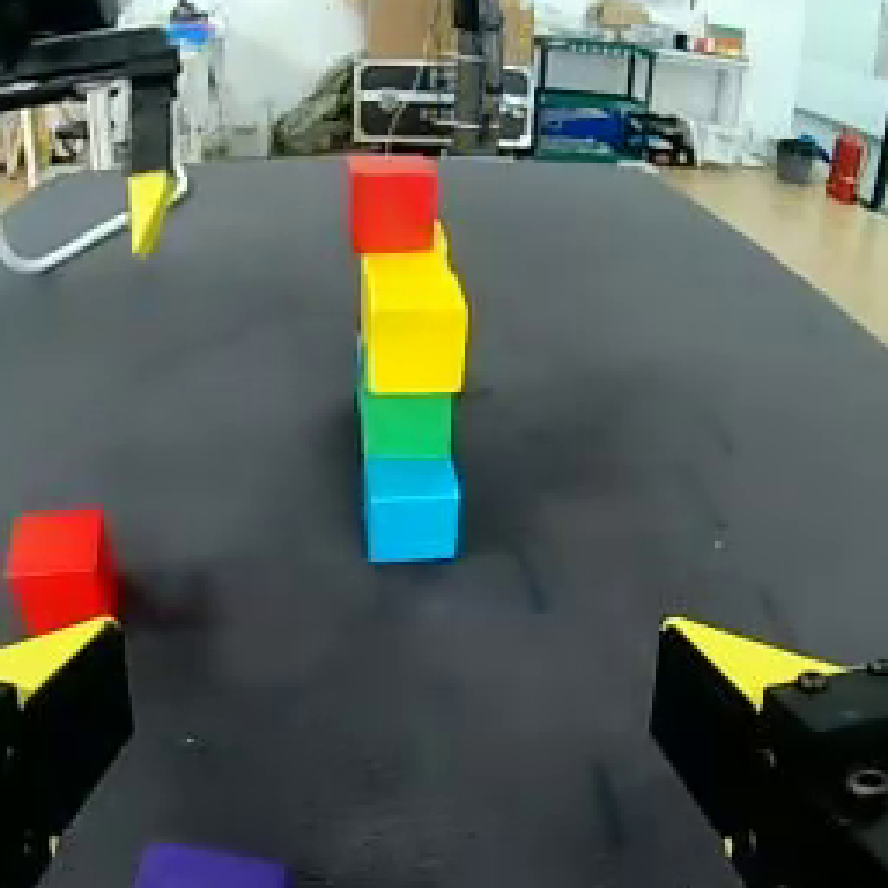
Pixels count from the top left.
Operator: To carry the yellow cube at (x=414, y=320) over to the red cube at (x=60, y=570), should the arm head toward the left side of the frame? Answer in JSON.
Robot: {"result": "yes"}
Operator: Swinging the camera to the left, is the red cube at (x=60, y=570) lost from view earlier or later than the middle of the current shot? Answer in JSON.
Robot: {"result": "later"}
